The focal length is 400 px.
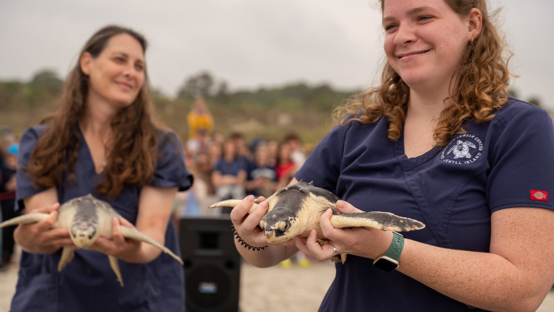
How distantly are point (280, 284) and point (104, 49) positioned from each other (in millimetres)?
4969

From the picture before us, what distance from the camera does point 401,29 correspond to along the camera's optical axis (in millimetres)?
1444

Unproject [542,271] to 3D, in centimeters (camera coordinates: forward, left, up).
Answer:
(120, -79, -34)

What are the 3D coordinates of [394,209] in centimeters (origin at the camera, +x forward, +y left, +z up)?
(139, -40, -18)

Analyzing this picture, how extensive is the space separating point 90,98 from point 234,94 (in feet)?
115

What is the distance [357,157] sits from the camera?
1.59m

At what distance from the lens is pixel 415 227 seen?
1.19 metres

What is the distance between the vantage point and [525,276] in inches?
46.9

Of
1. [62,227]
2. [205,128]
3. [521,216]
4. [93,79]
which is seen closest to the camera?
[521,216]

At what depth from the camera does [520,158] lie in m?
1.24

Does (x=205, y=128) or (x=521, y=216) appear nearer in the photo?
(x=521, y=216)

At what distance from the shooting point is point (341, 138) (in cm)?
171

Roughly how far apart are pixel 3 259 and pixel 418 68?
789cm

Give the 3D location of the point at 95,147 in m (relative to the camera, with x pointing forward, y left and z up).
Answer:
(2.37, 1.06, 0.05)

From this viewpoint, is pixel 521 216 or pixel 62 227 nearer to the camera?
pixel 521 216

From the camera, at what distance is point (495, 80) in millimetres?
1460

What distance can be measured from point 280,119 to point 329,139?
3175cm

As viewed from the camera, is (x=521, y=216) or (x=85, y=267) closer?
(x=521, y=216)

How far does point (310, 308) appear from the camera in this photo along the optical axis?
528 cm

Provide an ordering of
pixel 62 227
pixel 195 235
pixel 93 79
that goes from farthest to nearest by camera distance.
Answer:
1. pixel 195 235
2. pixel 93 79
3. pixel 62 227

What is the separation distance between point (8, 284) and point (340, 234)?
6.63 metres

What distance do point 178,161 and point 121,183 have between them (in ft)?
1.12

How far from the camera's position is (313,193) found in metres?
1.52
